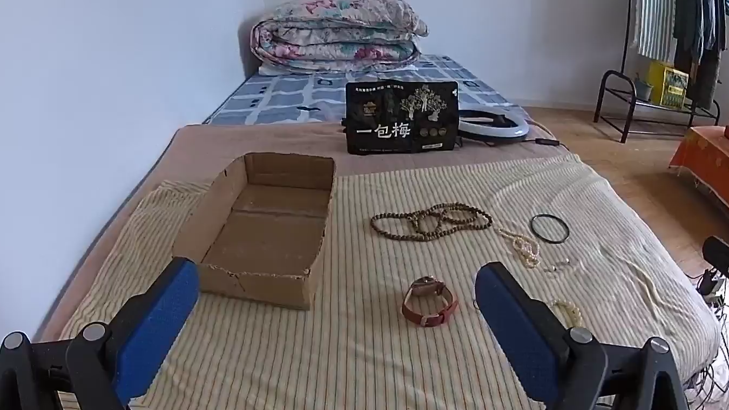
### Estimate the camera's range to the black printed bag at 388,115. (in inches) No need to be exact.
26 inches.

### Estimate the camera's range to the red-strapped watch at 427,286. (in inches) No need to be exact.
14 inches.

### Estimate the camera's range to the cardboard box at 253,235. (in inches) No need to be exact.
18 inches.

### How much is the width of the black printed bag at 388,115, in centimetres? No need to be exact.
15 centimetres.

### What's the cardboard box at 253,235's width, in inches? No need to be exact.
7 inches.

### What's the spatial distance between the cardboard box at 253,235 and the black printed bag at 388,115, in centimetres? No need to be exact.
36 centimetres.

